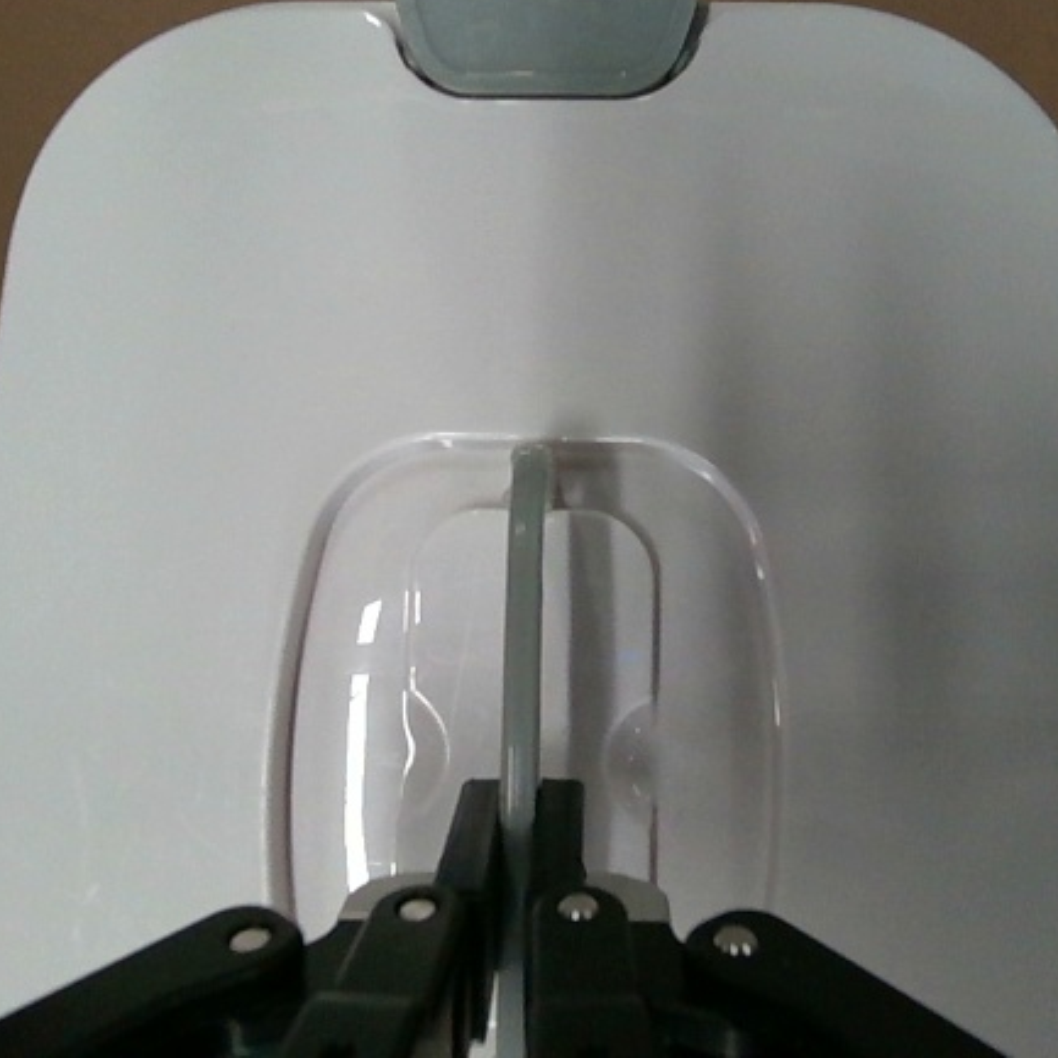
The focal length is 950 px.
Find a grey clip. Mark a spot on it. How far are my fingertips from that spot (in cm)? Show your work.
Where the fingertips would meet: pixel (520, 840), depth ≈ 16.4 cm
Grey clip: pixel (487, 30), depth ≈ 20.3 cm
Forward = object depth - fingertip depth = 20.3 - 16.4 = 3.9 cm
Right of the fingertips ≈ -0.9 cm
Down from the fingertips ≈ -15.9 cm
Straight-line distance = √(forward² + right² + down²) = √(3.9² + (-0.9)² + (-15.9)²) = 16.4 cm
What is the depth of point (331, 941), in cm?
11.8
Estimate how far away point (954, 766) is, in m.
0.183
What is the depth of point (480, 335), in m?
0.202
